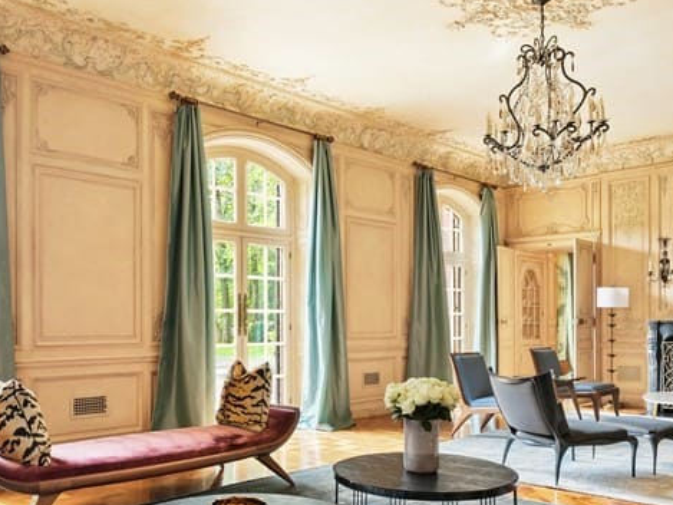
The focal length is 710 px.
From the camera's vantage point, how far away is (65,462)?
128 inches

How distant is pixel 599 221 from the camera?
8659mm

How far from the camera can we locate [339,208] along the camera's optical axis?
23.2ft

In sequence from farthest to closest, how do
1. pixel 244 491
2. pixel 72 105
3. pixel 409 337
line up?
pixel 409 337
pixel 72 105
pixel 244 491

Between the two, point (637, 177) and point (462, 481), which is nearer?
point (462, 481)

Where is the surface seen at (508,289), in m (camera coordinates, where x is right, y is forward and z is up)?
(2.08, 8.78, -0.48)

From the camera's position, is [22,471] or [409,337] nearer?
[22,471]

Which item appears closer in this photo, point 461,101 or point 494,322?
point 461,101

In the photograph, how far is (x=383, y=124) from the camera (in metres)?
7.37

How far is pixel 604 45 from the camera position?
213 inches

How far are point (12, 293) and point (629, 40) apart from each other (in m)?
4.63

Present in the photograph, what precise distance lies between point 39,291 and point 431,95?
3.77 metres

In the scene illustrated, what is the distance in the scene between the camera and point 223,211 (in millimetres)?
6416

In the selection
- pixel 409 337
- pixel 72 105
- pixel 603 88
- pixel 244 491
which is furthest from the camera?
pixel 409 337

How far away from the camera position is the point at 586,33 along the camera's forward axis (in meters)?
5.20

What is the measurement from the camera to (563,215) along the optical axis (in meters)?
8.96

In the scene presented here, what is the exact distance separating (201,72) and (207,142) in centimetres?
60

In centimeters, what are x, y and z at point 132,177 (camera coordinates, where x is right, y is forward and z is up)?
(-156, 537, 56)

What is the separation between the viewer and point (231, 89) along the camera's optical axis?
6095mm

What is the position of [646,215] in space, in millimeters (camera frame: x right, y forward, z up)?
(3470, 8291, 374)

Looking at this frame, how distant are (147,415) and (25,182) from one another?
6.33ft

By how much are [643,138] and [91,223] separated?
6.00 metres

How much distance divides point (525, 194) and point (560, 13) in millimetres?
4621
